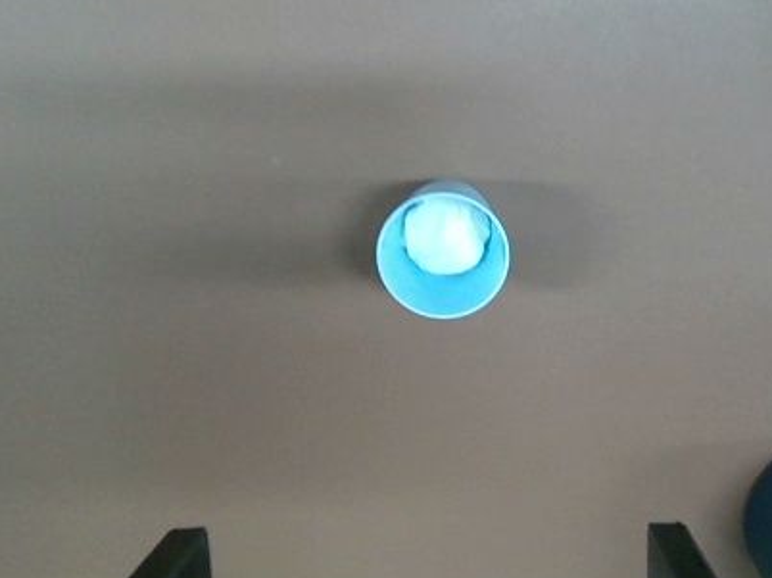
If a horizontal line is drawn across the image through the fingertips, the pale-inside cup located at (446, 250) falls above it.
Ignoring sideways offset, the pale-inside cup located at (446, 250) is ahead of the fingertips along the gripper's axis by 33 cm.
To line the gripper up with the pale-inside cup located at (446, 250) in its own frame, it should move 1 cm left and 3 cm up.
